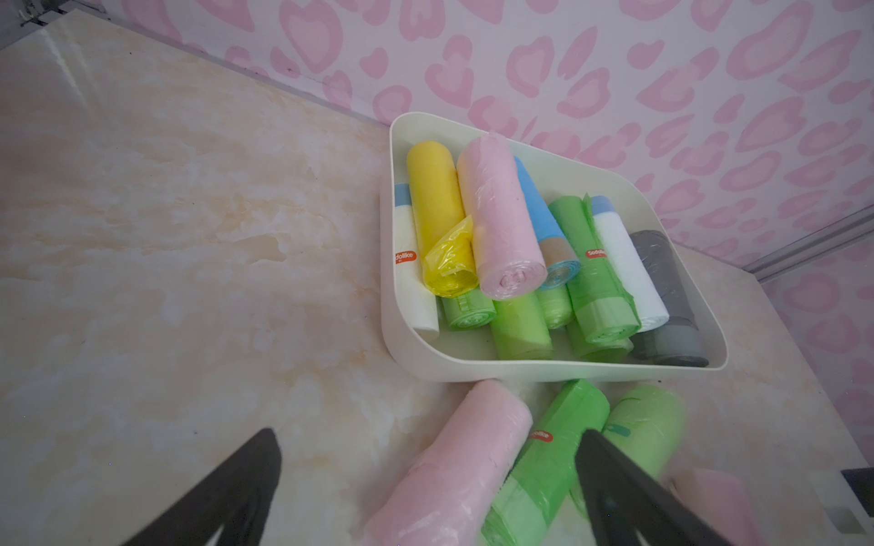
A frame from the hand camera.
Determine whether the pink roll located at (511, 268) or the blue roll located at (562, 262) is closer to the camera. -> Pretty sure it's the pink roll.
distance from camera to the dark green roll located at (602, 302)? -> It's roughly 27.6 cm from the lens.
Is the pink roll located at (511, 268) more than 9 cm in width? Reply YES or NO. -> NO
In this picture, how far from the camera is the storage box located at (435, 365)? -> Looks like 21.6 cm.
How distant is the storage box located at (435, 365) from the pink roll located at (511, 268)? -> Roughly 8.3 cm.
